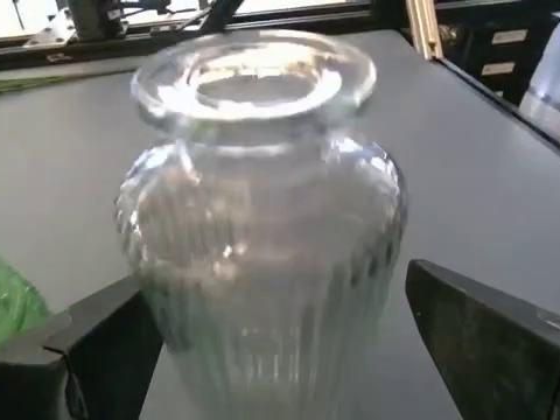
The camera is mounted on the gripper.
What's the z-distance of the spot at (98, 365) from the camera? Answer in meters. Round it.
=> 0.07
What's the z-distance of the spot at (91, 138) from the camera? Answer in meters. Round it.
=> 0.30
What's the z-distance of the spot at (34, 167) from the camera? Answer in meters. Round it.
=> 0.27
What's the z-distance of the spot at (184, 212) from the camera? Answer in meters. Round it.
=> 0.07
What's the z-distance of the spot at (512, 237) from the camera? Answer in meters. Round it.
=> 0.21
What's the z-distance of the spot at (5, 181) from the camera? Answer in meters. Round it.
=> 0.26
